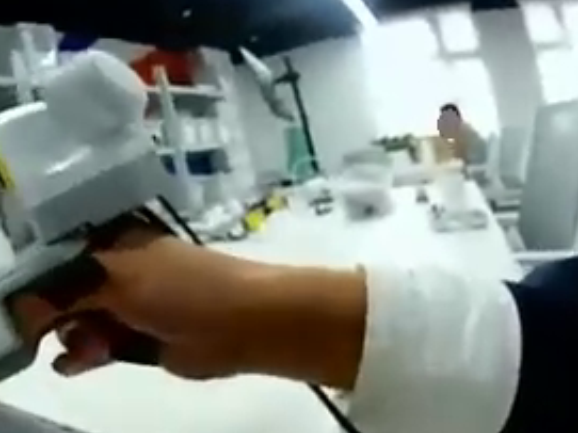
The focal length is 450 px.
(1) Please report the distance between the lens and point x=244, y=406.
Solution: 0.318m
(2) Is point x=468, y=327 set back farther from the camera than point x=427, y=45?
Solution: no
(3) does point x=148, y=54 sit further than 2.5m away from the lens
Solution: yes
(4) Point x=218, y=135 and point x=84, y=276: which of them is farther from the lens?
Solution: point x=218, y=135
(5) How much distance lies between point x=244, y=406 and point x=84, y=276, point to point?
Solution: 0.200m
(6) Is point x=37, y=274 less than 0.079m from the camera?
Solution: no
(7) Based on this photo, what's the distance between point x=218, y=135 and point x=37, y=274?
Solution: 4.715m
